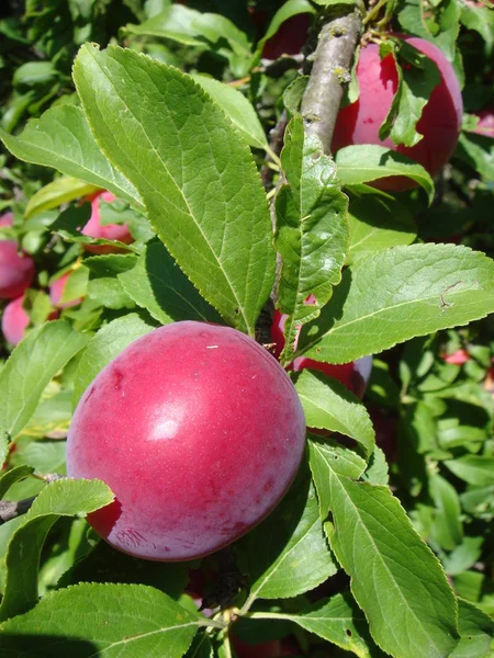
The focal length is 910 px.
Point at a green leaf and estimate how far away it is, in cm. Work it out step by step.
Position in the image: (184, 174)
Edges: (90, 45), (264, 302)
Size in pixels = √((264 − 90)² + (302 − 45)²) = 310 px
Actual size ≈ 6.5 cm
Depth = focal length × actual size / size in pixels = 910 × 6.5 / 310 = 19.1 cm
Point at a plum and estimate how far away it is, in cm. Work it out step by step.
Position in the image: (188, 440)
Edges: (113, 545), (256, 343)
Size in pixels = √((256 − 113)² + (545 − 343)²) = 247 px
Actual size ≈ 5.0 cm
Depth = focal length × actual size / size in pixels = 910 × 5.0 / 247 = 18.4 cm
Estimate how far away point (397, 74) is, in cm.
24.8
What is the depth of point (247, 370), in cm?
19.1
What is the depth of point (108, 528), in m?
0.19
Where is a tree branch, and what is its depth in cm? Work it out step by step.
Position in the image: (330, 75)
Edges: (325, 151), (346, 14)
Size in pixels = √((346 − 325)² + (151 − 14)²) = 139 px
Actual size ≈ 3.6 cm
Depth = focal length × actual size / size in pixels = 910 × 3.6 / 139 = 23.6 cm
